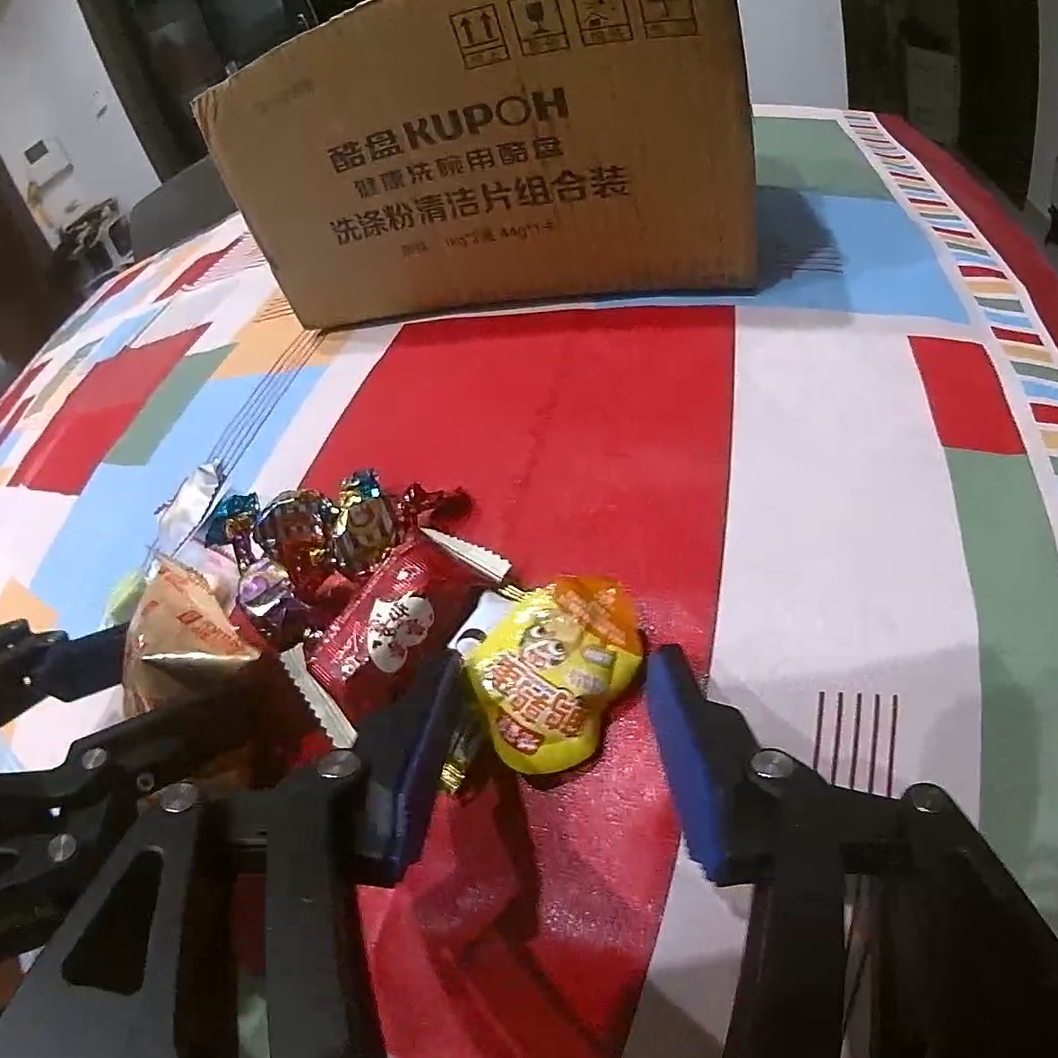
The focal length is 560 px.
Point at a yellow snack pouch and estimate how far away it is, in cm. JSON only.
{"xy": [562, 654], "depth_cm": 11.7}
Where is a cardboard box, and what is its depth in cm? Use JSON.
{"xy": [533, 121], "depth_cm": 16.3}
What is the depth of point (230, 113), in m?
0.16
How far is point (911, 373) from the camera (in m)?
0.17
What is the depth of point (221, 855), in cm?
6.1
